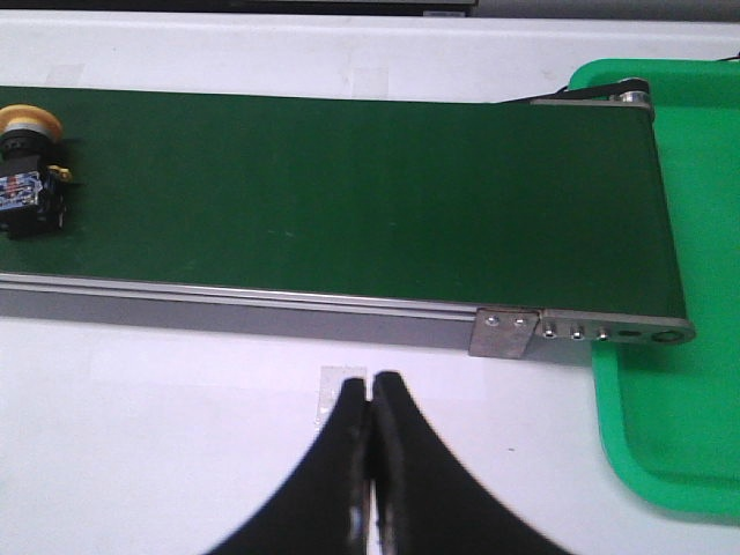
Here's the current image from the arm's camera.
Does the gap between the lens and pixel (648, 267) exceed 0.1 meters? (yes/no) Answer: yes
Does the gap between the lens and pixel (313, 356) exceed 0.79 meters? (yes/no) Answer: no
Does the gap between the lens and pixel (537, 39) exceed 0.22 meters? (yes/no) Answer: yes
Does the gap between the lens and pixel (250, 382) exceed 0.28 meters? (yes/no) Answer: yes
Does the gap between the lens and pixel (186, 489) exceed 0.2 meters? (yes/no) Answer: yes
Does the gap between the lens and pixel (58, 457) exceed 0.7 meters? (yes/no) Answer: no
